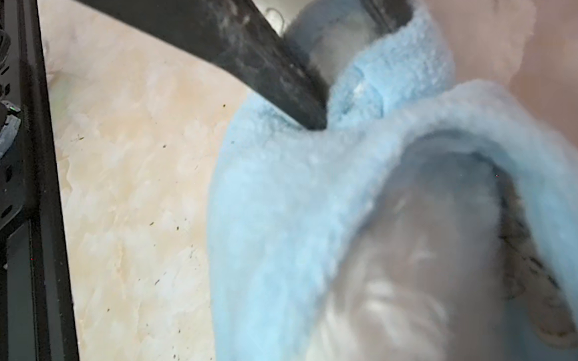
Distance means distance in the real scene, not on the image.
Please determine how far apart the point at (7, 343) and the point at (165, 145) are. Answer in a sentence.
The direct distance between the point at (7, 343) and the point at (165, 145) works out to 13.8cm.
Give the depth of the point at (7, 343) relative to the camera. Tell me briefly.
The scene depth at the point at (7, 343) is 30.1cm.
What's the depth to the point at (81, 164)? Tell me briefly.
The depth of the point at (81, 164) is 34.0cm.
Tell me the distance from the viewpoint to the point at (165, 145). Answer in a sentence.
The estimated depth of the point at (165, 145) from the camera is 30.3cm.
Camera distance of the point at (325, 94)? Answer in a sentence.
The distance between the lens and the point at (325, 94) is 11.5cm.
The point at (243, 47) vs the point at (576, 100), which is nearer the lens? Answer in a sentence.
Out of the point at (243, 47) and the point at (576, 100), closest to the camera is the point at (243, 47).
